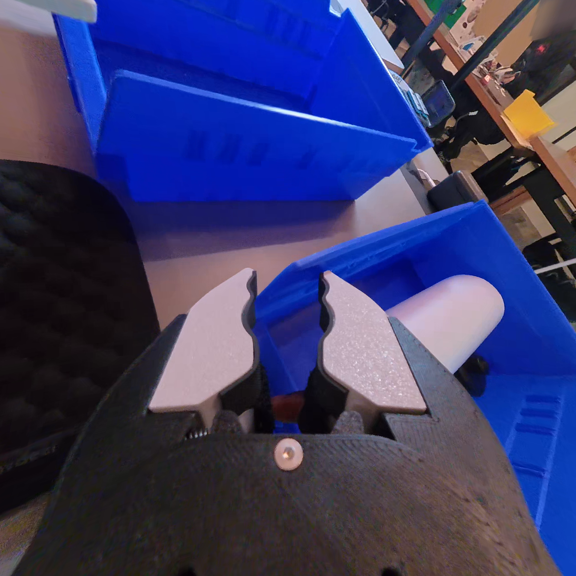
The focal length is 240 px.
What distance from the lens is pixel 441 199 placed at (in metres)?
0.426

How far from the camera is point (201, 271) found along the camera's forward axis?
19.5 centimetres

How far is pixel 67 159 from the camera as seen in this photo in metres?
0.177

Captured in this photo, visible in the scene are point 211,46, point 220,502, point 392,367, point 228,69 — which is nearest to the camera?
point 220,502

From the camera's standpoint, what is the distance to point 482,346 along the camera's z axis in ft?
0.998

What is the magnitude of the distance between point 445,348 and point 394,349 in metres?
0.140

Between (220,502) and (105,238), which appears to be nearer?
(220,502)

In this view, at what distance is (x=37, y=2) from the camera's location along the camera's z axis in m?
0.076

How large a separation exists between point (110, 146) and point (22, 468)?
0.160m

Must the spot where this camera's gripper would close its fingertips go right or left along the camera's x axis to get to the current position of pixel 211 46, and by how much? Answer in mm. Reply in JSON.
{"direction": "left", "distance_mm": 83}

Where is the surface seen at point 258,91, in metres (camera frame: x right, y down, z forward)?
(-0.039, -0.257, 0.317)

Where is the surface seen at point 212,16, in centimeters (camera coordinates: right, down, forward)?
(-7.8, -27.8, 24.7)

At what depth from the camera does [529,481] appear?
0.576 feet

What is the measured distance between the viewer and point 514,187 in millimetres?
1462

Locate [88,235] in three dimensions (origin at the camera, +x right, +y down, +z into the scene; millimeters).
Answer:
(-124, -32, 150)

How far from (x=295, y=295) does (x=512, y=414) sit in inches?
10.10

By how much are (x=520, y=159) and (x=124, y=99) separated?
7.963 feet

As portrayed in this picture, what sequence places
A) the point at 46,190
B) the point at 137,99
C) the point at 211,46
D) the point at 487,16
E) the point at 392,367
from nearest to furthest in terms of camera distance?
the point at 392,367 < the point at 137,99 < the point at 46,190 < the point at 211,46 < the point at 487,16

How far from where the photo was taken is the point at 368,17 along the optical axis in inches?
22.93

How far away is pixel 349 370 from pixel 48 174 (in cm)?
21.1

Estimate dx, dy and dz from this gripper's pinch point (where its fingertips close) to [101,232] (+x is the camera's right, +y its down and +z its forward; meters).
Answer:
(-0.118, -0.027, 0.010)

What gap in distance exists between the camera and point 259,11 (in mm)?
259

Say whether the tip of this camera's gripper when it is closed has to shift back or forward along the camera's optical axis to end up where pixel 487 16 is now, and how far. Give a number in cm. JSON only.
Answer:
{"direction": "forward", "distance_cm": 112.1}

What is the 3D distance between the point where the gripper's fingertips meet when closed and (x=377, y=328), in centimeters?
7.0

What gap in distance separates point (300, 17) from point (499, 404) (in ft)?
1.578

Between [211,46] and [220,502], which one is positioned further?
[211,46]
